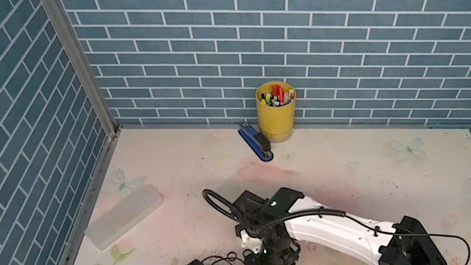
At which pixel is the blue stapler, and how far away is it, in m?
(260, 145), 1.132 m
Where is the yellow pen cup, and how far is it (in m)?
(276, 100), 1.137 m
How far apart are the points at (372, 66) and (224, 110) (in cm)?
47.2
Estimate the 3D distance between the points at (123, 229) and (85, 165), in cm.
27.2
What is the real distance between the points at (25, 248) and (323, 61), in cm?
85.8
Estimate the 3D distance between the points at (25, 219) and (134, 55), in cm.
49.5
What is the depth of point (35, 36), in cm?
90.2
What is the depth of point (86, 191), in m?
1.14
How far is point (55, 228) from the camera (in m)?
0.97
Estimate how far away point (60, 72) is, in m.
1.00
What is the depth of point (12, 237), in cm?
81.4
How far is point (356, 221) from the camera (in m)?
0.60
